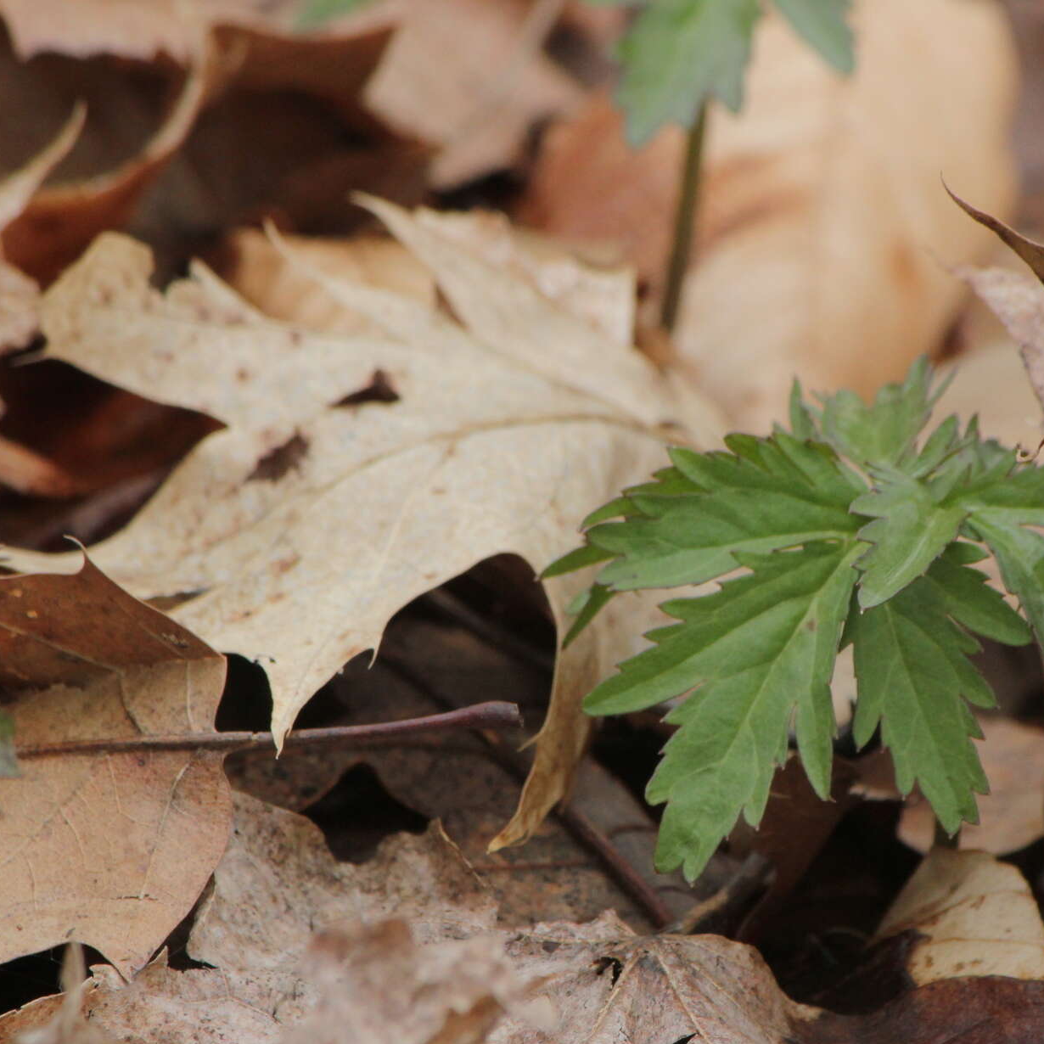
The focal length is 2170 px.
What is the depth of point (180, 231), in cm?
39.8
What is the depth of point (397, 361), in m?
0.32
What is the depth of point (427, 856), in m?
0.27
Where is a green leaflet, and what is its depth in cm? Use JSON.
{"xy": [855, 584], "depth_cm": 25.5}
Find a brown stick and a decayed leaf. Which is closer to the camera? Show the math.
Brown stick: at (297, 735), depth ≈ 26.3 cm
Decayed leaf: at (372, 459), depth ≈ 30.1 cm
Depths: 26.3 < 30.1
Closer to the camera: brown stick
